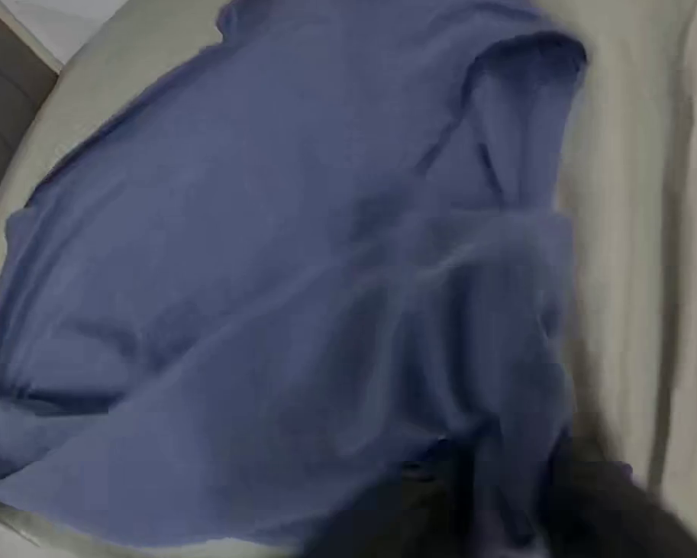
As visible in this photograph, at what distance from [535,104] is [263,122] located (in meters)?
0.125

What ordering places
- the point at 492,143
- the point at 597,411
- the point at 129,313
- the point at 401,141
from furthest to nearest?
the point at 129,313 > the point at 401,141 > the point at 492,143 > the point at 597,411

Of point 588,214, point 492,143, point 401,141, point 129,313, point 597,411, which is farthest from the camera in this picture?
point 129,313

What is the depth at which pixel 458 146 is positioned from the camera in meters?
0.158

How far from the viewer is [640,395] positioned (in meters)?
0.098

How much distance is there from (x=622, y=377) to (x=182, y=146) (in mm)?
228

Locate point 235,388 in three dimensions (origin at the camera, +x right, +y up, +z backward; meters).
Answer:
(-0.043, -0.039, -0.157)

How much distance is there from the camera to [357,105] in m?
0.183

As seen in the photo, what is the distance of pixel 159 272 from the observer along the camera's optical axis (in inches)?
7.67

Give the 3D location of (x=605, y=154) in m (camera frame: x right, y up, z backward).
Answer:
(0.089, 0.046, -0.130)

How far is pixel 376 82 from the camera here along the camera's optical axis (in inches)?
7.19

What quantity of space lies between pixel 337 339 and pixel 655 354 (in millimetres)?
102

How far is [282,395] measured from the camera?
5.91 inches

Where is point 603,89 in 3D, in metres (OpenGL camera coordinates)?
(0.097, 0.078, -0.141)

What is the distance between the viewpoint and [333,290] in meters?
0.157

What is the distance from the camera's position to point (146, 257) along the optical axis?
20.2 cm

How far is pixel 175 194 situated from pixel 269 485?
0.465ft

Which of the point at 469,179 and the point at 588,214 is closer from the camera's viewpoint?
the point at 588,214

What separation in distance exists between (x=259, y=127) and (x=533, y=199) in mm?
133

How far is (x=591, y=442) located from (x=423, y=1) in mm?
210

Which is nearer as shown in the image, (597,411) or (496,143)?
(597,411)

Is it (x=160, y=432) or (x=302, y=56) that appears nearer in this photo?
(x=160, y=432)

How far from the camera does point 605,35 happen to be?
0.150 metres
